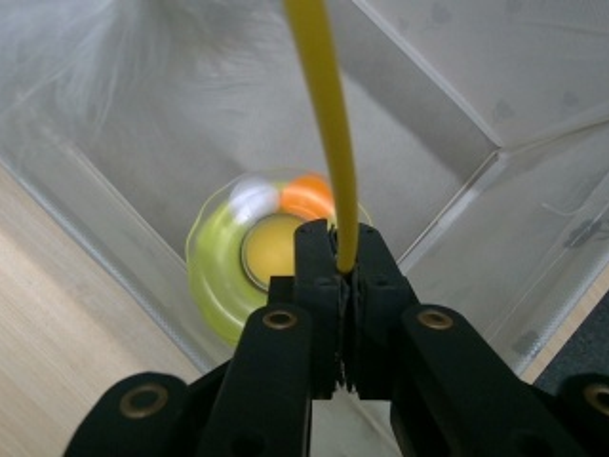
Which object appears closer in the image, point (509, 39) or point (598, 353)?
point (509, 39)

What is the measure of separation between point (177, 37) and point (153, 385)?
357 mm

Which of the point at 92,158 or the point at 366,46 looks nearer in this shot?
the point at 92,158

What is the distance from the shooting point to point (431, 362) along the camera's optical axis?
0.061 metres

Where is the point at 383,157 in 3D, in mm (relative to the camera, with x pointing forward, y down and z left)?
(361, -62, -68)

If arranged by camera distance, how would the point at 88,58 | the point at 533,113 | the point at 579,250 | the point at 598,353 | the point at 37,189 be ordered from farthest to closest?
the point at 598,353, the point at 88,58, the point at 533,113, the point at 579,250, the point at 37,189

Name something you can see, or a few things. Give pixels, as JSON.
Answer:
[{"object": "lime-green ring toy", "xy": [221, 273]}, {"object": "thin yellow wand", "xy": [322, 122]}]

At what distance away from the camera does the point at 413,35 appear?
0.359 metres

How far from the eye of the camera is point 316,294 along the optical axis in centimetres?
8.3

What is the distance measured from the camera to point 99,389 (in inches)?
12.78

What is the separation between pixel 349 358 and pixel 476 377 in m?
0.034

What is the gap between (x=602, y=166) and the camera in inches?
8.76

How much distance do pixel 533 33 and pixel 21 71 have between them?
0.392 m

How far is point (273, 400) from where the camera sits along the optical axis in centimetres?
5.5

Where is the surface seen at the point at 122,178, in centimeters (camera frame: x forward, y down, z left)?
(33.8, -4.2, 15.0)

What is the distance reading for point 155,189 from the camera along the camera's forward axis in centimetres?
33.9

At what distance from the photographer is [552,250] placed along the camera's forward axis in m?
0.199

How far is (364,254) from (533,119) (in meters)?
0.293
